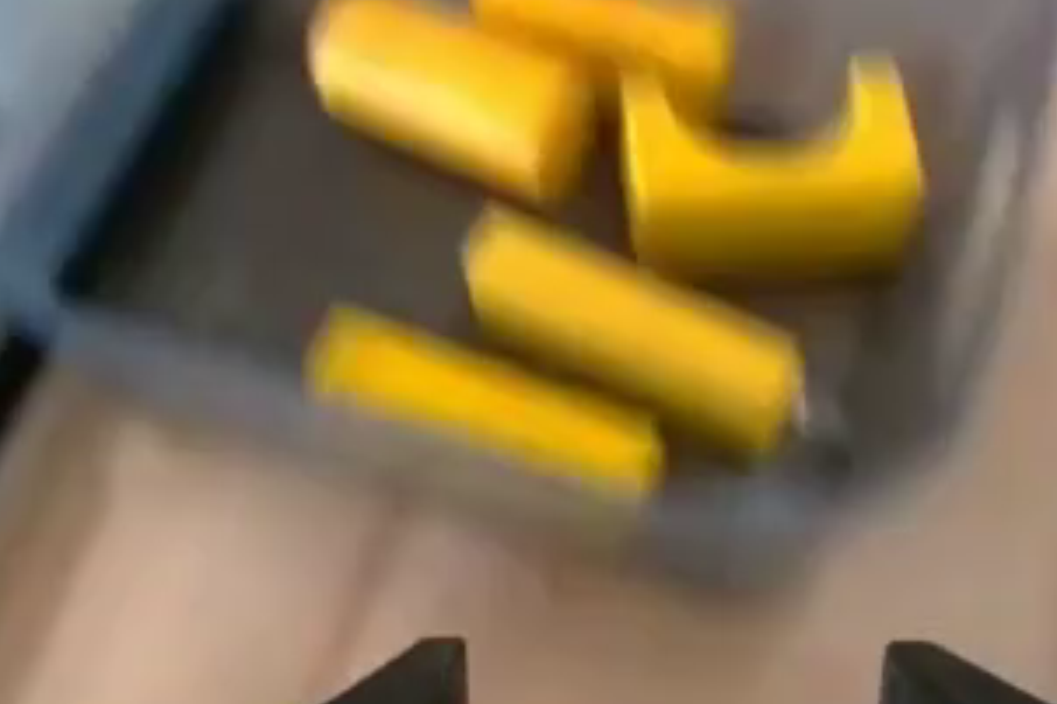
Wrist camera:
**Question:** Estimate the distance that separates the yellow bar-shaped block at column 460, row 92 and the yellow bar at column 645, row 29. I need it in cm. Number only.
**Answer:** 4.4

